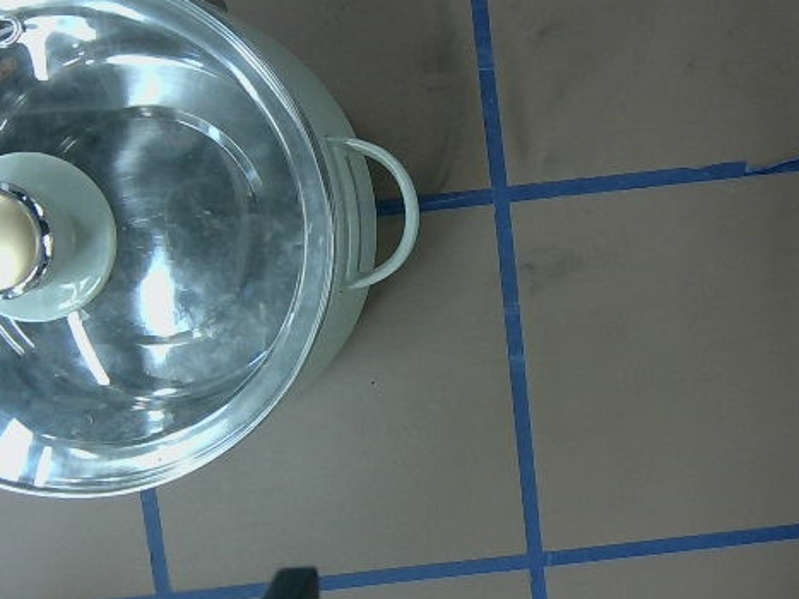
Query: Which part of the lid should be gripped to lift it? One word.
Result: Knob
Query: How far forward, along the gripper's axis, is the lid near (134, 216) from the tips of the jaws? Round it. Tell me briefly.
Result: 0.21 m along the approach axis.
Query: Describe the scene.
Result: A pale green pot with a clear glass lid sits at the left on a brown surface. Blue tape divides the surface into a grid, and most of the right side is empty. A small dark shape shows at the bottom edge.
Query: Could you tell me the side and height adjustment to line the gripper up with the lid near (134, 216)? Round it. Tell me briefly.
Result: It needs 0.18 m left and 0.07 m up.
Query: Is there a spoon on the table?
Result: No, there is no spoon in view.
